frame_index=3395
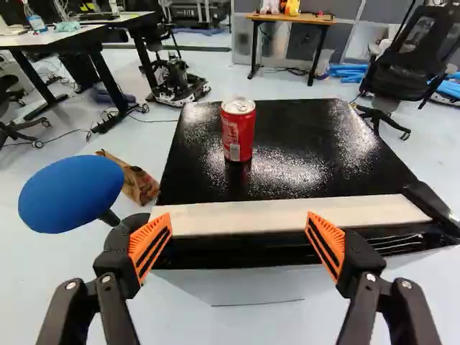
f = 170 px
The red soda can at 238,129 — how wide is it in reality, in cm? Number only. 5.6
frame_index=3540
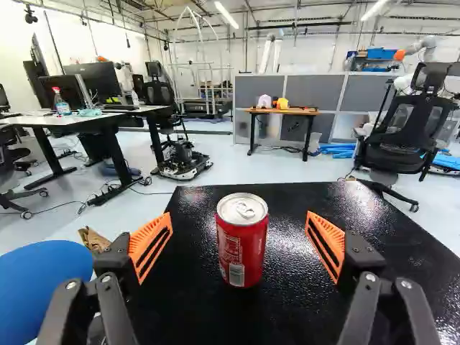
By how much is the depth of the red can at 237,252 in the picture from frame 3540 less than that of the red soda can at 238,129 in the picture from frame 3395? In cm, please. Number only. 9.6
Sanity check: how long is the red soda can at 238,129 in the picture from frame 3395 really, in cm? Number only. 11.0
